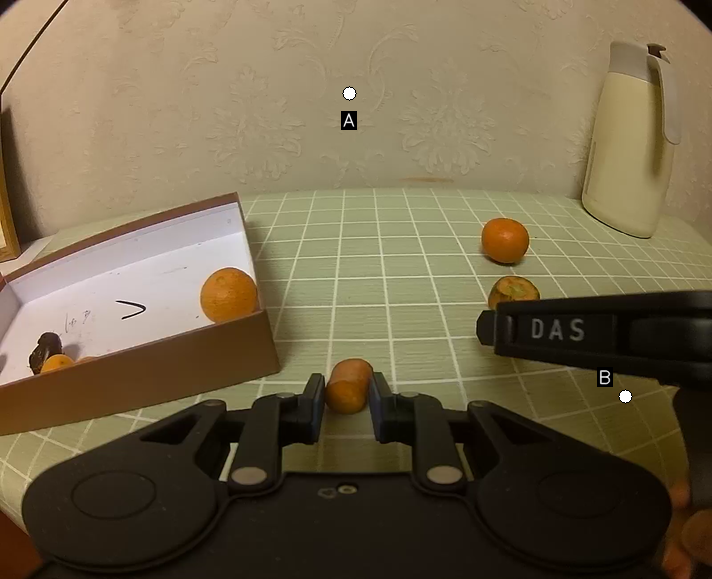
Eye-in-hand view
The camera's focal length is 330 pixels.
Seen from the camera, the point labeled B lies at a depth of 5.9 inches.
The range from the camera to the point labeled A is 14.5 inches.
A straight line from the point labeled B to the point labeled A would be 17.0 inches long.
